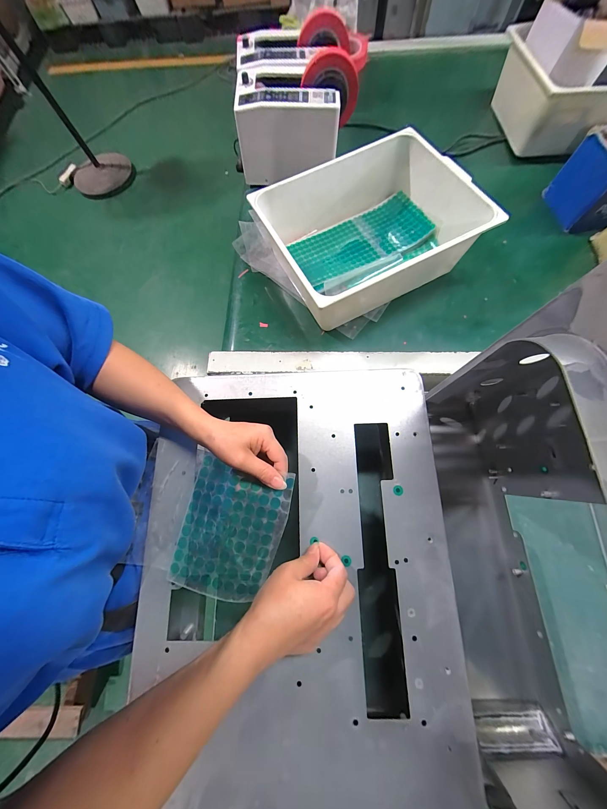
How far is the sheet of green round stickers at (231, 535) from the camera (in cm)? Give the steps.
Endpoints: (245, 474), (215, 599)
Physical span ≈ 14.2 cm
Apparent span = √((245 − 215)² + (599 − 474)²) = 129 px
Focal length ≈ 260 px
Depth = focal length × physical span / apparent span = 260 × 14.2 / 129 = 28.6 cm
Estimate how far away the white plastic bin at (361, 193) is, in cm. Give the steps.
Endpoints: (280, 267), (467, 173)
Physical span ≈ 40.6 cm
Apparent span = √((467 − 280)² + (267 − 173)²) = 209 px
Depth = focal length × physical span / apparent span = 260 × 40.6 / 209 = 50.5 cm
